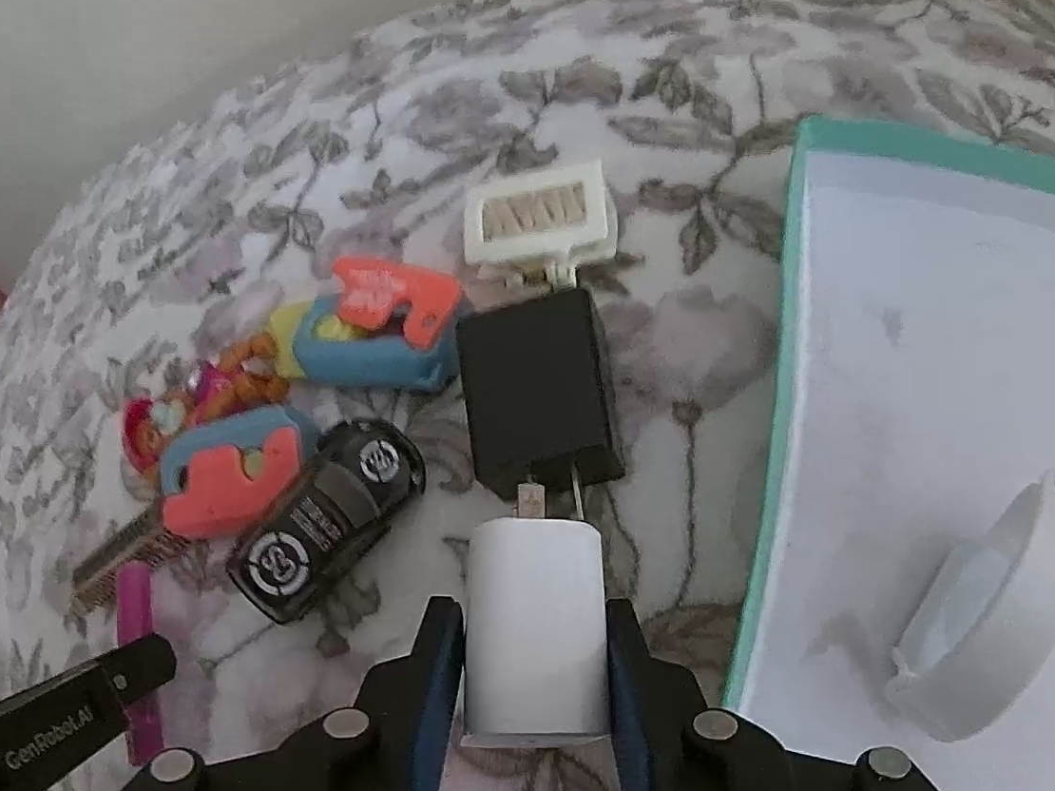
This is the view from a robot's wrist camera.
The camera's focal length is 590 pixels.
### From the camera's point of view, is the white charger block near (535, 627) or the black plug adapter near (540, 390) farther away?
the black plug adapter

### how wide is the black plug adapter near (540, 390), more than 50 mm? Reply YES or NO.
NO

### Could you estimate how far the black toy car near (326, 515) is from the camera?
0.161 m

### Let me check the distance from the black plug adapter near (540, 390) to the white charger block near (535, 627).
0.074 m

